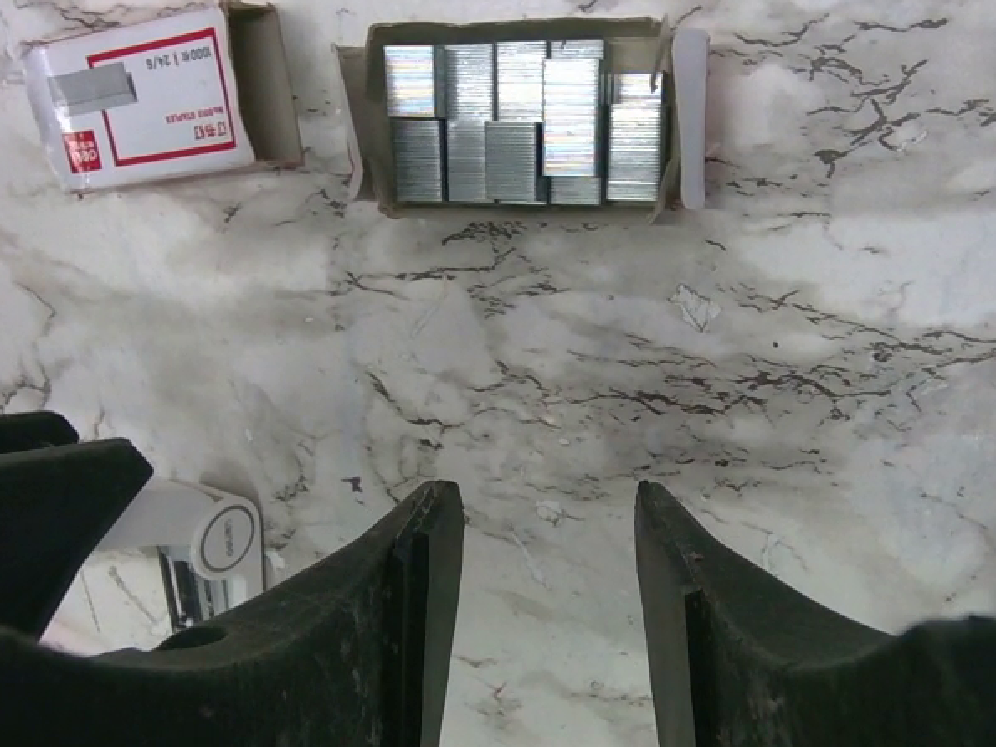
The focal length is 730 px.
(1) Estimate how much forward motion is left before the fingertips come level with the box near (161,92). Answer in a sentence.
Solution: Looking down the gripper's axis, the fingertips are behind the box near (161,92) by 92 millimetres.
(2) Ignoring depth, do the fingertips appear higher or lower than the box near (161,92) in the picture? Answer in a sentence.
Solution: The fingertips are lower in the picture.
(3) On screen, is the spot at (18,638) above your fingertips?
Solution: No.
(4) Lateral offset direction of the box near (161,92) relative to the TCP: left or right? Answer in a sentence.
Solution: Measured against the claw, the box near (161,92) lies left.
